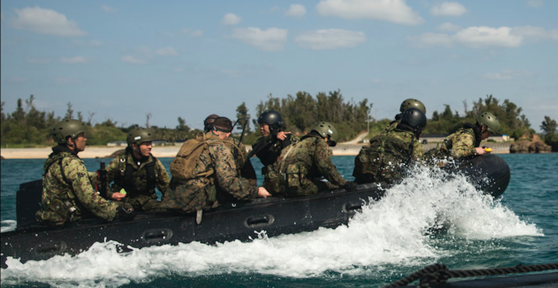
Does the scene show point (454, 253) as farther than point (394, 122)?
No

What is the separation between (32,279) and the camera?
692 centimetres

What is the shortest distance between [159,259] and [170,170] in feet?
4.08

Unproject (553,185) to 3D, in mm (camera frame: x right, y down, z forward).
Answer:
(9605, 1436, 19203)

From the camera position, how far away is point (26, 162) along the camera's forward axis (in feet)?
208

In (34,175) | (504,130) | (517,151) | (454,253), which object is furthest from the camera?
(504,130)

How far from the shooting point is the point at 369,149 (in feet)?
31.1

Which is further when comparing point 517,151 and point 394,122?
point 517,151

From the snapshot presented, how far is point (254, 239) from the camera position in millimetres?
8344

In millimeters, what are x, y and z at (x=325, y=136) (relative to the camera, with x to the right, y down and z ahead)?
(757, -121, 8922)

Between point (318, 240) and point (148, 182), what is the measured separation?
2.79 meters

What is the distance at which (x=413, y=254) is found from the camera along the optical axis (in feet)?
26.5

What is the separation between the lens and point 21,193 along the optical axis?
8.23 m

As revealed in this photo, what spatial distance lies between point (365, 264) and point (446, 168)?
305 centimetres

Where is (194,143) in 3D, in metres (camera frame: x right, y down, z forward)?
(-1.24, 0.00, 8.03)

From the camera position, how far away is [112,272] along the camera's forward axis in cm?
709

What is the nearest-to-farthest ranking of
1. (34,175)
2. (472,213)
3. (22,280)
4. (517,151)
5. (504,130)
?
(22,280), (472,213), (34,175), (517,151), (504,130)

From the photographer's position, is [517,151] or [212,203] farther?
[517,151]

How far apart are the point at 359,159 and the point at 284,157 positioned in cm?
148

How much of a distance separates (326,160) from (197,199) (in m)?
2.12

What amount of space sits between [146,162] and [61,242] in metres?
1.71

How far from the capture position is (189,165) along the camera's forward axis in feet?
25.7

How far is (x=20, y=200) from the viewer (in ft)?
27.0
